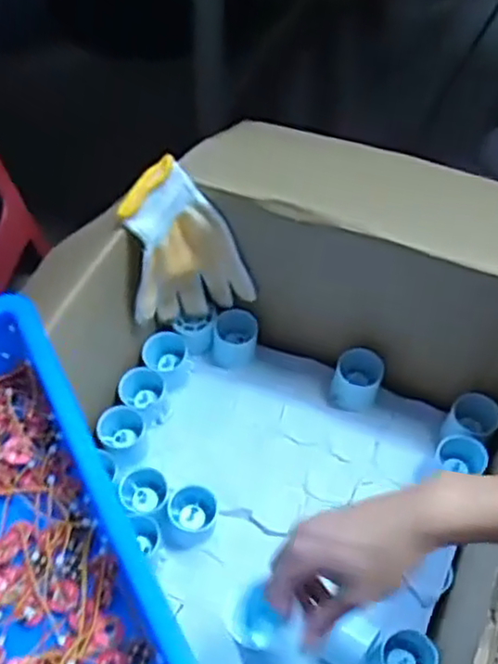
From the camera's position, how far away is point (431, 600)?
67.1cm

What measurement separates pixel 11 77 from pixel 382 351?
0.611 meters

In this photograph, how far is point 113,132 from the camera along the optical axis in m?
1.100

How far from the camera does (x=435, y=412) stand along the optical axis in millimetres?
796

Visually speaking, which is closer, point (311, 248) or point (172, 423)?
point (311, 248)

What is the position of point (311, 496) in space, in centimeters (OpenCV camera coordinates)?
(6.7, 17.9, 73.0)

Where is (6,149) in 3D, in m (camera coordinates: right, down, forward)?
(-0.365, -0.268, 1.064)

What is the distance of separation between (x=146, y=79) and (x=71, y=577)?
822 mm

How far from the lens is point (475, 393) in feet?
2.471

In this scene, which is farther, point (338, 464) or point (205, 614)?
point (338, 464)

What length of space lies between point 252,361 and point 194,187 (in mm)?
232

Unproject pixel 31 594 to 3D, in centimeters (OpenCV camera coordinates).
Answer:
(-14.5, 17.5, 43.6)

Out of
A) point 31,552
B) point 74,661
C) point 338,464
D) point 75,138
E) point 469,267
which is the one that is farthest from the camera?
point 75,138

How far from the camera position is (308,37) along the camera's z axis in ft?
4.161

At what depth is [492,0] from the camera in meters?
1.634

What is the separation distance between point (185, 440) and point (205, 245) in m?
0.209

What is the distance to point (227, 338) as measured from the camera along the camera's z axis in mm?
831

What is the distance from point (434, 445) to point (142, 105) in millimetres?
677

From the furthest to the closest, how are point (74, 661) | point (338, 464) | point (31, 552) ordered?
point (338, 464)
point (31, 552)
point (74, 661)

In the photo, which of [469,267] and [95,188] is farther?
[95,188]

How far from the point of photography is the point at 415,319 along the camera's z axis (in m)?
0.715

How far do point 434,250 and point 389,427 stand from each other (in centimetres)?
23.3

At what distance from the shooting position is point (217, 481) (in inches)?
28.57
